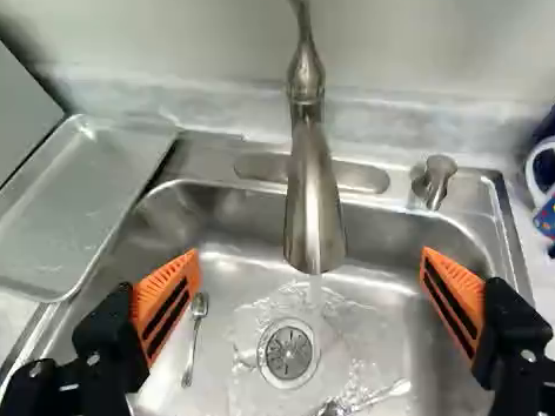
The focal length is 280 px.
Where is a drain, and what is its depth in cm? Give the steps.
Position in the image: (288, 359)
Edges: (259, 353), (316, 353)
Size in pixels = 316 − 259 = 57 px
Actual size ≈ 10.4 cm
Distance = focal length × actual size / size in pixels = 280 × 10.4 / 57 = 51.1 cm
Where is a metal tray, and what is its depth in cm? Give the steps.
Position in the image: (34, 243)
Edges: (0, 285), (132, 124)
Size in pixels = √((132 − 0)² + (285 − 124)²) = 208 px
Actual size ≈ 31.3 cm
Distance = focal length × actual size / size in pixels = 280 × 31.3 / 208 = 42.1 cm
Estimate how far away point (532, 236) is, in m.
0.388
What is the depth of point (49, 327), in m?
0.346
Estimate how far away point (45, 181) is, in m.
0.470
